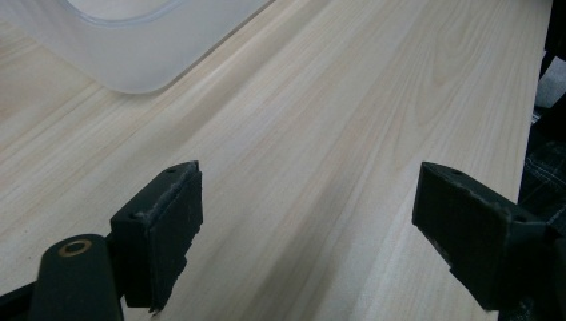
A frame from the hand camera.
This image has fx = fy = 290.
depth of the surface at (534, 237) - 6.3 centimeters
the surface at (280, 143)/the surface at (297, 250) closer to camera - the surface at (297, 250)
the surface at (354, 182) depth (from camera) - 15.3 centimeters
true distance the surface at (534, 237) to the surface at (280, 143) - 11.1 centimeters
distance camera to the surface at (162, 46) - 12.6 centimeters
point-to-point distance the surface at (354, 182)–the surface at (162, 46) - 11.3 centimeters
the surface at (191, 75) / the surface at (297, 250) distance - 11.2 centimeters
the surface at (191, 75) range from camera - 16.5 centimeters
